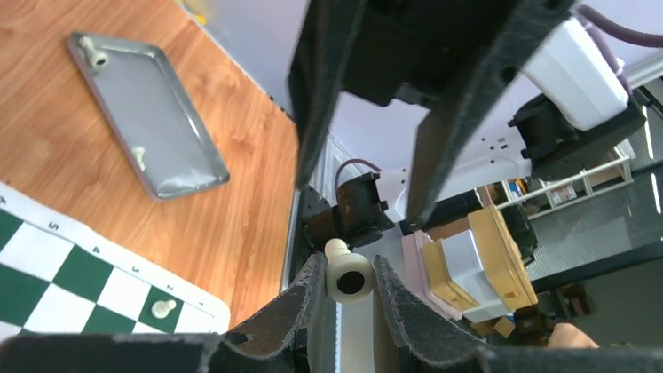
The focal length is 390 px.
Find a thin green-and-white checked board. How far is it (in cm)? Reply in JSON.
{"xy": [58, 281], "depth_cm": 29.5}
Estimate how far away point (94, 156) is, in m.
0.36
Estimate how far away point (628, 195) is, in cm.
410.8
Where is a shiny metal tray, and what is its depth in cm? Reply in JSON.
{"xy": [126, 67], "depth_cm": 43.7}
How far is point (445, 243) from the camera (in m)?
0.84
